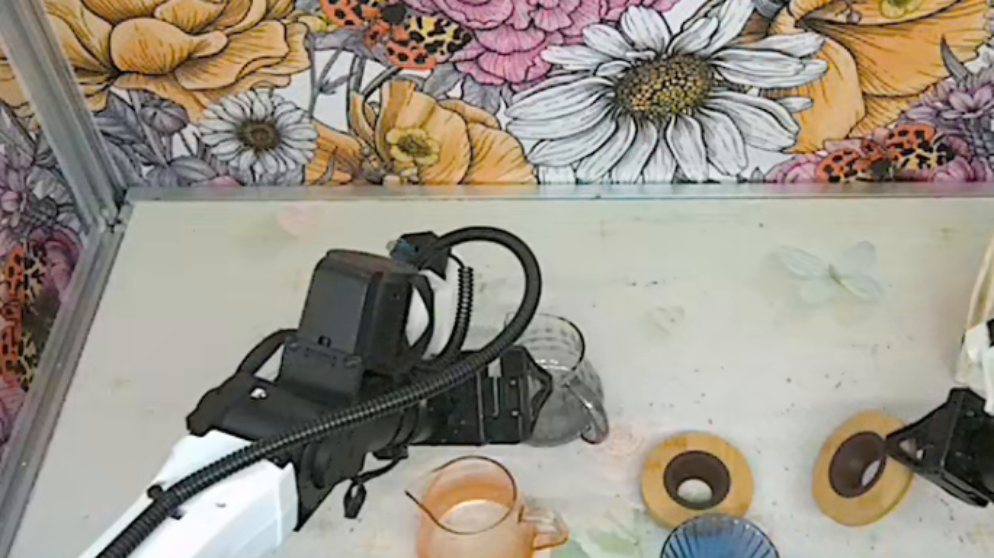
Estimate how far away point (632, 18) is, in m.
1.109
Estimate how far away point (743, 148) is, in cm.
124.4
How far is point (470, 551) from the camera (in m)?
0.961
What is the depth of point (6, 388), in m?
1.080
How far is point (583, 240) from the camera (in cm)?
120.7
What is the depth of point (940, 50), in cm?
114.4
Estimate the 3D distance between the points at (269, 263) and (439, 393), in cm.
65.0
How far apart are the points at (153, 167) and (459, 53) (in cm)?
39.5
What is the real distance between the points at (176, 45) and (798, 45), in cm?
63.8
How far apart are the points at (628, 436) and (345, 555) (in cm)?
27.7
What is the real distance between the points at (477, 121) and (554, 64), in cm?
11.4
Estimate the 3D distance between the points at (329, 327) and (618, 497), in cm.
42.7
